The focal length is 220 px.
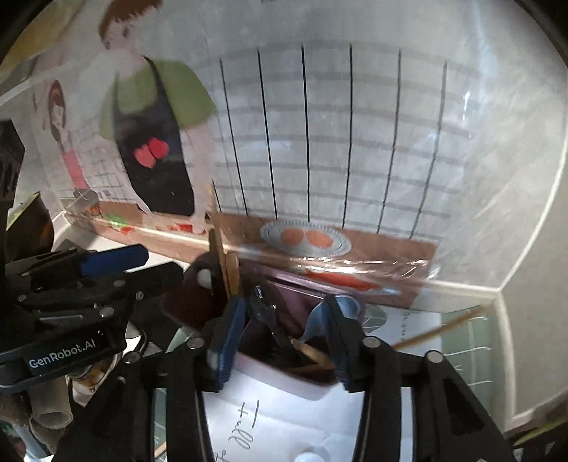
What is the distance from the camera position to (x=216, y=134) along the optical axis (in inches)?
8.80

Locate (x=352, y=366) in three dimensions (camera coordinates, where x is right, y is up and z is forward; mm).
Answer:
(25, -49, 68)

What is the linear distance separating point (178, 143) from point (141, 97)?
9.3 cm

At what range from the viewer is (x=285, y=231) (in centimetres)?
27.9

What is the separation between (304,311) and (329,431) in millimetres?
146

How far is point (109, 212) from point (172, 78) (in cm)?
39.6

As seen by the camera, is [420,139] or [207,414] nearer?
[420,139]

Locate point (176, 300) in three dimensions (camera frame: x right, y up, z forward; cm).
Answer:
(-11.4, -7.2, 20.9)

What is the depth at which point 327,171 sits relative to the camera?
21.3 cm

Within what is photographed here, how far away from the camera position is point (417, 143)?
163mm

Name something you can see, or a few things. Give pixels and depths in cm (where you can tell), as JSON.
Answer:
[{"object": "black-handled utensil", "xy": [268, 318], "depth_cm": 19.2}, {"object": "pale blue plastic spoon", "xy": [316, 320]}, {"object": "loose wooden chopstick", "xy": [439, 329]}]

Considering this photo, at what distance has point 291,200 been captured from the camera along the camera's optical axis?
24.8 cm

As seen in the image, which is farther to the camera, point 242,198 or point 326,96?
point 242,198

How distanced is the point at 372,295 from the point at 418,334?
0.090 m

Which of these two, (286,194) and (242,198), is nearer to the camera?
(286,194)

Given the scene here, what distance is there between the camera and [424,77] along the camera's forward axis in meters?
0.123

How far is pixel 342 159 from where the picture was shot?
20.0cm

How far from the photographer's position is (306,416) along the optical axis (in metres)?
0.182
